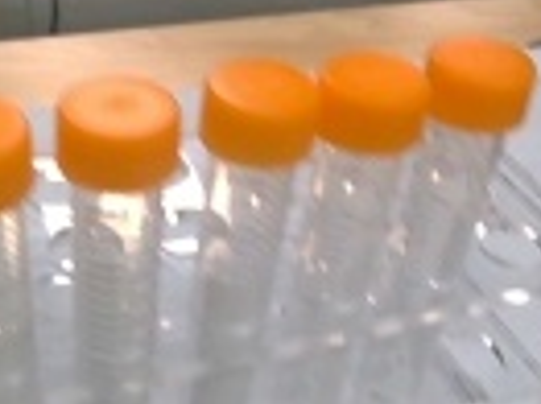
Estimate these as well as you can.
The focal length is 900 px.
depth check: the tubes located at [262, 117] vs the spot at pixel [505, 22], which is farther spot at pixel [505, 22]
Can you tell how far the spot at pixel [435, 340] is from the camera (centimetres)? 20.7
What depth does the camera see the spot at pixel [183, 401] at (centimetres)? 19.7
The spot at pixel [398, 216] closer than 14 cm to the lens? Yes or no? no
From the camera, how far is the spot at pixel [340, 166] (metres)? 0.167
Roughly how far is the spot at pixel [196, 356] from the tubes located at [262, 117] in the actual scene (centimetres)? 5.3
